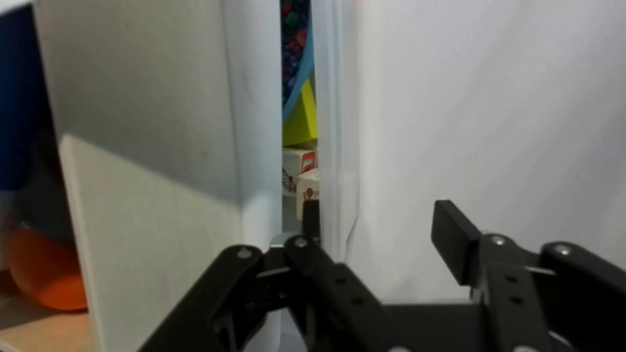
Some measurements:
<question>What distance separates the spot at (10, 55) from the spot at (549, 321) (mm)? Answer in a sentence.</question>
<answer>distance from the spot at (10, 55) to the spot at (549, 321) is roughly 188 millimetres</answer>
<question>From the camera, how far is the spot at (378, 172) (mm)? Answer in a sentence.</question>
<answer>The spot at (378, 172) has a depth from the camera of 243 millimetres.</answer>
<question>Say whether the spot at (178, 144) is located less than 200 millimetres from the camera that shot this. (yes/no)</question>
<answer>Yes</answer>
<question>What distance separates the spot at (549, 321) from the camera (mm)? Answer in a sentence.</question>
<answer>In camera coordinates, the spot at (549, 321) has a depth of 115 millimetres.</answer>
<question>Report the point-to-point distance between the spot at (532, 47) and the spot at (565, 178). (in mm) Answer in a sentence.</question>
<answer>In the real scene, the spot at (532, 47) and the spot at (565, 178) are separated by 74 millimetres, point to point.</answer>
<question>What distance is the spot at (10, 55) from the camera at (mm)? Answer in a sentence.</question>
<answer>From the lens, the spot at (10, 55) is about 110 millimetres away.</answer>
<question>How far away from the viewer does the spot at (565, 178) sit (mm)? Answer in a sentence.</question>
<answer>The spot at (565, 178) appears at a camera distance of 198 millimetres.</answer>
